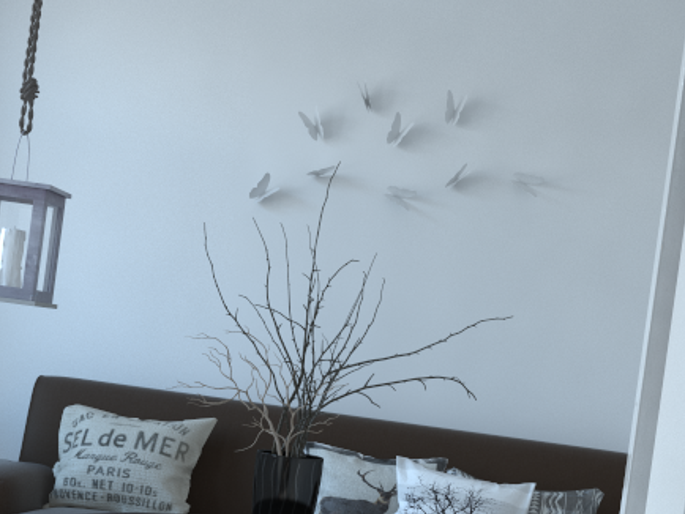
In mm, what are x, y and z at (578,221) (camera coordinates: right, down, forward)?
(833, -125, 4925)

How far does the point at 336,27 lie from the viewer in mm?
5065

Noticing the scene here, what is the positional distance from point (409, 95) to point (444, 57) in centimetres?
18

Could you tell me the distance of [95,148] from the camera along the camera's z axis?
5.13 metres

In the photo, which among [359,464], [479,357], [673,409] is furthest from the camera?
[479,357]

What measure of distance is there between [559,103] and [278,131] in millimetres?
1000

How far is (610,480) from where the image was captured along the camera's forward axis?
459cm

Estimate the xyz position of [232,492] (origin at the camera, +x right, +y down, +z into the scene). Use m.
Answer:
(-0.37, 0.79, 4.68)

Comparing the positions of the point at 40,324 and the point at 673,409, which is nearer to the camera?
the point at 673,409

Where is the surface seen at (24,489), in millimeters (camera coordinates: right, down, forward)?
(-988, 726, 4387)

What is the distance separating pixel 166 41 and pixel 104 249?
2.54 feet

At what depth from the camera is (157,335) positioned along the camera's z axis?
16.6 feet

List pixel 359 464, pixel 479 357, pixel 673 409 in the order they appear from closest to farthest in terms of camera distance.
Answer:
pixel 673 409 → pixel 359 464 → pixel 479 357

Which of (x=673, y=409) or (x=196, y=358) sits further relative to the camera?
(x=196, y=358)

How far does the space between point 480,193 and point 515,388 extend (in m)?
0.70

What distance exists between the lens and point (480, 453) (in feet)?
15.3

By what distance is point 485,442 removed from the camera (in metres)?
4.68

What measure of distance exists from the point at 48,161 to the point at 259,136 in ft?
2.51

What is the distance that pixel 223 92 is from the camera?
5.09m

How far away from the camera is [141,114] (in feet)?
16.8

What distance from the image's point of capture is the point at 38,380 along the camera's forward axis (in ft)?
16.0

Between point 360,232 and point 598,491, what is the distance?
125 cm

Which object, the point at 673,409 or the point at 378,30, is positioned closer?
the point at 673,409
